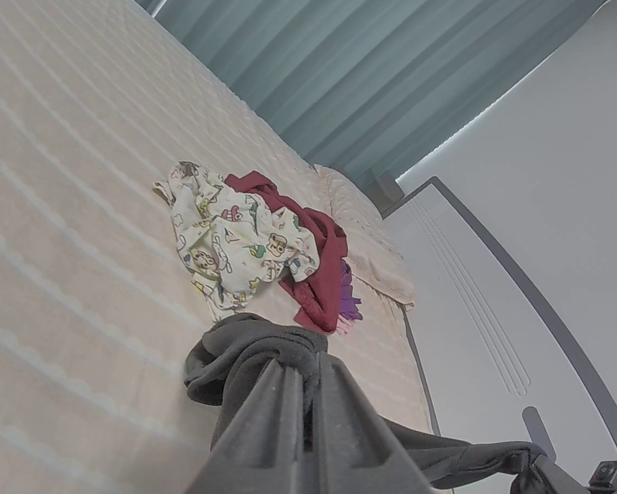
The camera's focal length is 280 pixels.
Query: hey which is further back, point <374, 85> or point <365, 276>
Result: point <374, 85>
Query: Find the distance between point <114, 394> and the camera. Use mm. A rough figure will do.
Result: about 245 mm
Query: So how far is point <229, 139> from point <348, 182>? Use mm. A rough figure will do.
Result: about 680 mm
Query: How far does point <348, 182> lie from the point of view of this shot? Use mm. A rough figure will do.
Result: about 1331 mm
Query: Would you say point <156, 9> sits under 450 mm away from the camera?
Result: no
Query: Quick one: depth of point <205, 79>? Use mm. A rough figure will do.
Result: about 988 mm
Query: I'd like the distance from the camera to point <229, 139>. Use mm. A rough figure will do.
Result: about 820 mm
